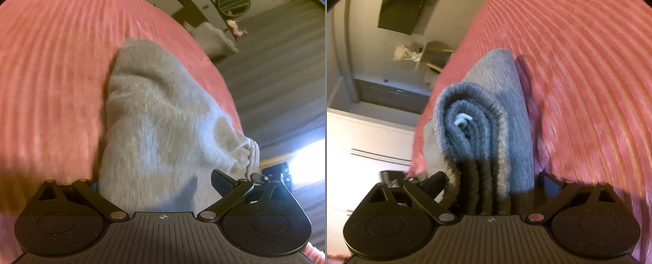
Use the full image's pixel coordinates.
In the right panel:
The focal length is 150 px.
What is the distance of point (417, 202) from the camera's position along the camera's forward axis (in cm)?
6.4

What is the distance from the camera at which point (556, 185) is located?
0.10 meters

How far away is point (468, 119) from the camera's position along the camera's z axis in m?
0.14

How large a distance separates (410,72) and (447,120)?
9.831 ft

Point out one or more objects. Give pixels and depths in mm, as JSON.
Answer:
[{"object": "waistband", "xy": [473, 130], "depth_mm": 143}, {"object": "pants", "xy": [505, 81], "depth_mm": 161}, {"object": "bedspread", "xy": [590, 81], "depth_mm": 100}]

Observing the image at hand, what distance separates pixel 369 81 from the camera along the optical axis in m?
2.44

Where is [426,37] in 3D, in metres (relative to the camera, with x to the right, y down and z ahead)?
(-1.030, -1.501, 1.769)

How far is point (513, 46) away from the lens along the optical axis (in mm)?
213

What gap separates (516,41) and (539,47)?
0.07 meters

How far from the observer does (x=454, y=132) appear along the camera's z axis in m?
0.13

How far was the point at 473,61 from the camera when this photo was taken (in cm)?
36.8

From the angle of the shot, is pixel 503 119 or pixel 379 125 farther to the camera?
pixel 379 125

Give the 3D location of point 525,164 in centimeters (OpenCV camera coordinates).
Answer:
(2.9, 2.6, 13.1)

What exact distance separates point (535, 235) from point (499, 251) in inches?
0.61

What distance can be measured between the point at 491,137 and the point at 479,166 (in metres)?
0.03

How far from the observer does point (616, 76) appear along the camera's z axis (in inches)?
3.13

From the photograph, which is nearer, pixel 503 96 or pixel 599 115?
pixel 599 115
